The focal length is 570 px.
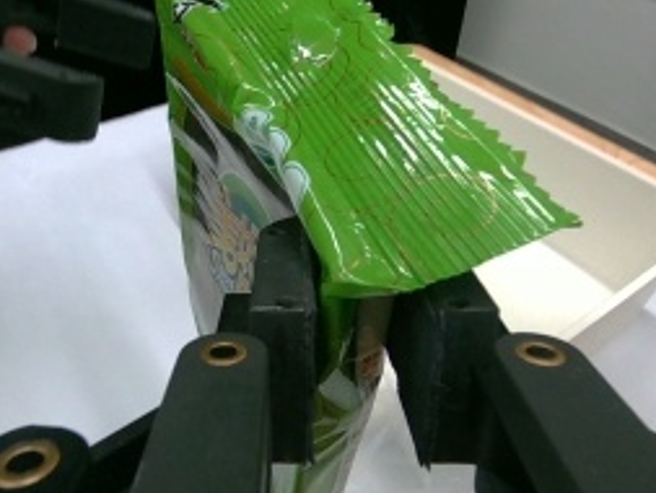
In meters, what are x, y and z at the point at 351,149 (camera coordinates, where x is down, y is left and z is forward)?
(-0.015, -0.004, 0.087)

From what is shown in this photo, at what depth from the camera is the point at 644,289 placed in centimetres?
28.8

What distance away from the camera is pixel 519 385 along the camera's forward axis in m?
0.065

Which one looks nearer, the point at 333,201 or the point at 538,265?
the point at 333,201

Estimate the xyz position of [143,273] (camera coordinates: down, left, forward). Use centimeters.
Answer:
(1.9, 12.6, 38.1)

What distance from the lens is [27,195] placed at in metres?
0.441

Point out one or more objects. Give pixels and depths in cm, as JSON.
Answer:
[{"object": "green bag", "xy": [322, 138], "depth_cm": 8.8}, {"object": "bin", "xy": [646, 221], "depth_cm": 33.7}]

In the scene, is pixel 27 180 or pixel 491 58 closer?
pixel 27 180

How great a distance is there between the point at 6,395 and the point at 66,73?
21.8 cm

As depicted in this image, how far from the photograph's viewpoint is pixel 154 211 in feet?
1.409

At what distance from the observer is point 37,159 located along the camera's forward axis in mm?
477

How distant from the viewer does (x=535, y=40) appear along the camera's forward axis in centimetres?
158.9

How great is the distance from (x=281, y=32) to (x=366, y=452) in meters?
0.240

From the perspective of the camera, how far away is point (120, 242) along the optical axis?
0.403 meters

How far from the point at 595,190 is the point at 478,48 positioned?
1.545 metres

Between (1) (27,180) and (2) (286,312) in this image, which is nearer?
(2) (286,312)

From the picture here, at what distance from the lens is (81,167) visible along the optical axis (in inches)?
18.47

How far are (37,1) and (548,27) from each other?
5.175ft
